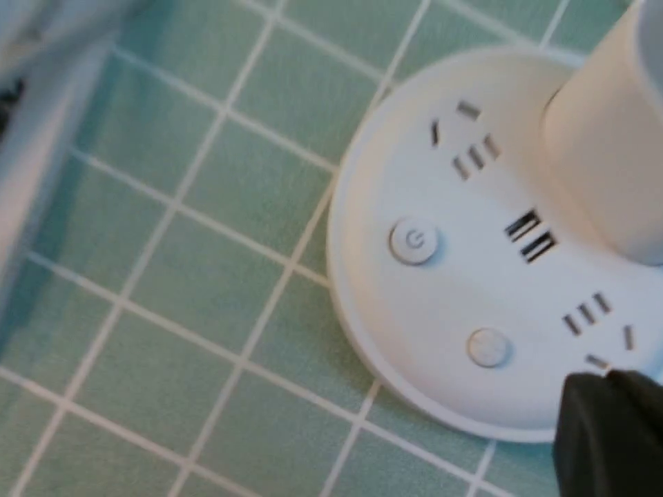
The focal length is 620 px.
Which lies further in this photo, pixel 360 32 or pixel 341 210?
pixel 360 32

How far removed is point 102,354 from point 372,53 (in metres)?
0.146

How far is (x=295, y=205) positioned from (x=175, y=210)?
43 mm

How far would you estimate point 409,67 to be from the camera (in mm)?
237

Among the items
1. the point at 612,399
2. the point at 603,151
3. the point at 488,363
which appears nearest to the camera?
the point at 612,399

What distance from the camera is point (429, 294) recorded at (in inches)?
7.80

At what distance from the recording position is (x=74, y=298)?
225 millimetres

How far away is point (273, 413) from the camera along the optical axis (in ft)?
0.731

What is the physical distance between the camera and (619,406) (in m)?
0.093

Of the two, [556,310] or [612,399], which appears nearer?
[612,399]

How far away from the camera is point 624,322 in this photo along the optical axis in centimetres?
19.8

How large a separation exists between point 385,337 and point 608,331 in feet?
0.239

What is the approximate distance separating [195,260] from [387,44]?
10.8 cm

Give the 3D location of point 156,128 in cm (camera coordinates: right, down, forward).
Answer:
(-6.3, -4.3, 23.2)

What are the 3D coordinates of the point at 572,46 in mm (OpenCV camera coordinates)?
(94, -79, 241)

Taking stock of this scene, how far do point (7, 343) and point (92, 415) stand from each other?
0.124 ft

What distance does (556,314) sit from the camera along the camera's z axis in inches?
7.80

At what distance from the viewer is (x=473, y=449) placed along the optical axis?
0.223 meters

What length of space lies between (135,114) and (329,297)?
9.6 centimetres

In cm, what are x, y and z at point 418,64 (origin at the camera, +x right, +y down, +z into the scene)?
(3.3, -7.0, 23.8)

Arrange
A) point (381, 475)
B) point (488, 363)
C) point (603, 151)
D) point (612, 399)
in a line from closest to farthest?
1. point (612, 399)
2. point (603, 151)
3. point (488, 363)
4. point (381, 475)

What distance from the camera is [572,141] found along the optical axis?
0.187 m

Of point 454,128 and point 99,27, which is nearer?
point 454,128
